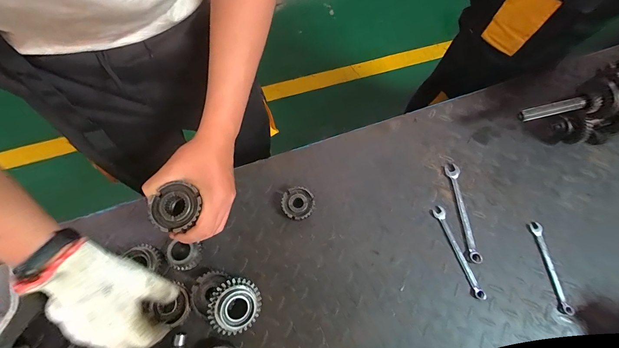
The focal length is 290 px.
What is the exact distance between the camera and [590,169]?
0.554 meters

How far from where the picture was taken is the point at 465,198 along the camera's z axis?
1.700 feet

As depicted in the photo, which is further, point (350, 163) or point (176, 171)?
point (350, 163)

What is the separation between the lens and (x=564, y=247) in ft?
1.624

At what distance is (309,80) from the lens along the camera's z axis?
144.2cm

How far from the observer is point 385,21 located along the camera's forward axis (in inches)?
68.55

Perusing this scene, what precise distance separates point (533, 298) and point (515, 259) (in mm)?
63

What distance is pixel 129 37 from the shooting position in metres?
0.363

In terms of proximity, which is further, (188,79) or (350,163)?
(350,163)

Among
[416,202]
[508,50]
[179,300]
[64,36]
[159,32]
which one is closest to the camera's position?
[64,36]

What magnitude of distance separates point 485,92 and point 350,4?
4.717 ft

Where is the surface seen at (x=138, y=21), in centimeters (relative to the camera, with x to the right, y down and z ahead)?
(-19.8, -17.7, 33.3)

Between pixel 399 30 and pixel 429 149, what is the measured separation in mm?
1432

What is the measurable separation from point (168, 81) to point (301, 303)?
40.6 centimetres

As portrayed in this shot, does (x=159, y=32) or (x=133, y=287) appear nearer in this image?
(x=133, y=287)

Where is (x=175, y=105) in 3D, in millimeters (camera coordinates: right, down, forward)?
(-218, -112, 465)

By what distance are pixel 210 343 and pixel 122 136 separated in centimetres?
37.2

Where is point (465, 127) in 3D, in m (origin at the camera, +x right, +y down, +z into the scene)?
(0.313, -0.092, 0.572)

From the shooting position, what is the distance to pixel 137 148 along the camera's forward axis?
518 millimetres

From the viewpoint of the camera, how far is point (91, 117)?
1.462 ft

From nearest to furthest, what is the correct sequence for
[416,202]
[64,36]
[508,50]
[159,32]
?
[64,36]
[159,32]
[416,202]
[508,50]

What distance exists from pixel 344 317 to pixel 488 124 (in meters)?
0.459

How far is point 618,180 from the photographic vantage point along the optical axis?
0.545m
